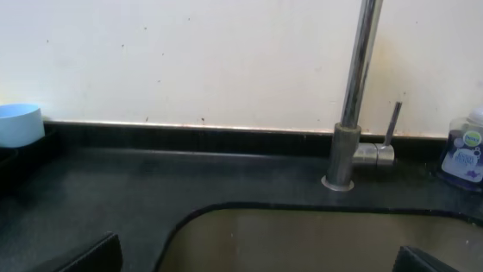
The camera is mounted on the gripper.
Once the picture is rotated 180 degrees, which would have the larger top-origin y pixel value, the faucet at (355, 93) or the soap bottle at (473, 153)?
the faucet

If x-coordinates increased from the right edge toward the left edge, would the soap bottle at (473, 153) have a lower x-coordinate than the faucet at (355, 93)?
yes

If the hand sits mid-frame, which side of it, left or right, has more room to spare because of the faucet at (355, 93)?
left

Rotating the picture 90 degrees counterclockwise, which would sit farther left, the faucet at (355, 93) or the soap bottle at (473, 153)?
the faucet

